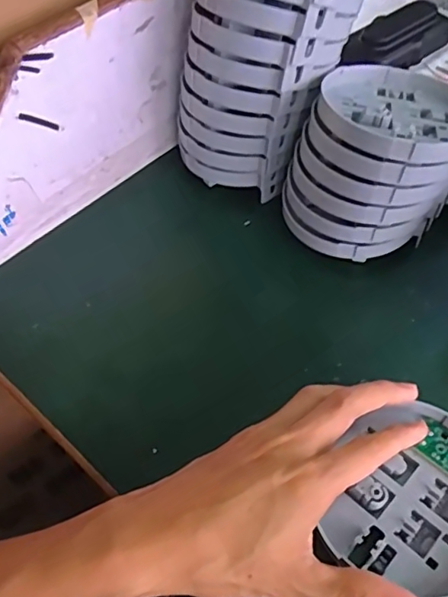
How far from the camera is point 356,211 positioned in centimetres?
35.8

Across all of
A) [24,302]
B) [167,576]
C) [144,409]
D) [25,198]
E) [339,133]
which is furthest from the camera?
[144,409]

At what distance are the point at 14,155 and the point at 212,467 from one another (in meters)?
0.237

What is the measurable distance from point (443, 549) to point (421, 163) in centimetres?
21.4

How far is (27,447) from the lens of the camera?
0.731m

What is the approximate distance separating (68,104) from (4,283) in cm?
14.1

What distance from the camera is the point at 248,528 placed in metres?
0.247

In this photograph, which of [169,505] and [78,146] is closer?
[169,505]

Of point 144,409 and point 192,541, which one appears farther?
point 144,409

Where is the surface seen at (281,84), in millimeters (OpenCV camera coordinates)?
(37, -137, 352)

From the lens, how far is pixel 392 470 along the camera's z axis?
299mm

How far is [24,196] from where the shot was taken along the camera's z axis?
1.259ft

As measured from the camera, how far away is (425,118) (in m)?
0.359

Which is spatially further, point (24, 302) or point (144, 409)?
point (144, 409)

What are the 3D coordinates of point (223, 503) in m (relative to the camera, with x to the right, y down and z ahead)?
(0.000, 0.098, 0.253)

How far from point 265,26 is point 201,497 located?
28.1 centimetres

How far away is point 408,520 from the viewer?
0.281 metres

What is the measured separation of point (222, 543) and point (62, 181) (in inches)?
11.04

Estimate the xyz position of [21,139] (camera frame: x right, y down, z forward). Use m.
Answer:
(-0.131, -0.103, 0.355)

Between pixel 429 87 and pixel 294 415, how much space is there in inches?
10.18

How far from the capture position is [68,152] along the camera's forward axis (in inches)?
15.45

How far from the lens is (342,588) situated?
0.801 feet

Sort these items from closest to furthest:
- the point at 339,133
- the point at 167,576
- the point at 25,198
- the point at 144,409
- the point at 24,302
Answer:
the point at 167,576
the point at 339,133
the point at 25,198
the point at 24,302
the point at 144,409
